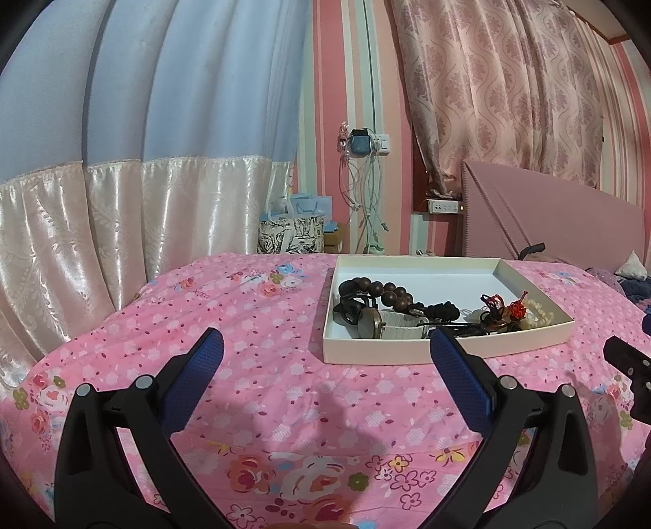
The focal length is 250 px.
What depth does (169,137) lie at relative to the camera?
1.295ft

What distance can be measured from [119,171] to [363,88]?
3.507ft

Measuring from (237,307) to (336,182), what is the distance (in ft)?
3.03

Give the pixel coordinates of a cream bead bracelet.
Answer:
(536, 311)

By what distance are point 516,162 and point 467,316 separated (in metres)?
1.14

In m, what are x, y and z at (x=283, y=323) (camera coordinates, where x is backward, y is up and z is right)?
(-0.308, -0.081, -0.052)

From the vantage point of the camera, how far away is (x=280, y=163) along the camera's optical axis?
3.601 ft

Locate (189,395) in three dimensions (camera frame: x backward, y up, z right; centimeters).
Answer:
(-6.6, -4.5, -4.5)

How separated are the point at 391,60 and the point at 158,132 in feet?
3.51

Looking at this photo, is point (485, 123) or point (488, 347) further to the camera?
point (485, 123)

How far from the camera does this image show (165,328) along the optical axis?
257 mm

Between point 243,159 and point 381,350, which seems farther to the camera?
point 243,159

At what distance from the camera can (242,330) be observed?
285mm

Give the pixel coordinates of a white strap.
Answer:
(390, 321)

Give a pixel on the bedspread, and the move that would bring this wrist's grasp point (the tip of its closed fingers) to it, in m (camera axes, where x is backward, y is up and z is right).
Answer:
(243, 325), offset (-0.164, -0.047, -0.101)

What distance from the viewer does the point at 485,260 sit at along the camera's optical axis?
1.387 ft

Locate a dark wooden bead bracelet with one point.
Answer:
(378, 290)

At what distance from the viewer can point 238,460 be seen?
12.8 cm

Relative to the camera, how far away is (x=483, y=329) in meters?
0.23

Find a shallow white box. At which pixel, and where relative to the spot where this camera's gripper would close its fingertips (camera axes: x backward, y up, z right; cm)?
[407,353], offset (-9.4, -5.7, 8.0)

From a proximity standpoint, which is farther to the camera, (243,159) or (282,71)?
(282,71)

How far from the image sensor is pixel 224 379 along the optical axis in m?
0.21
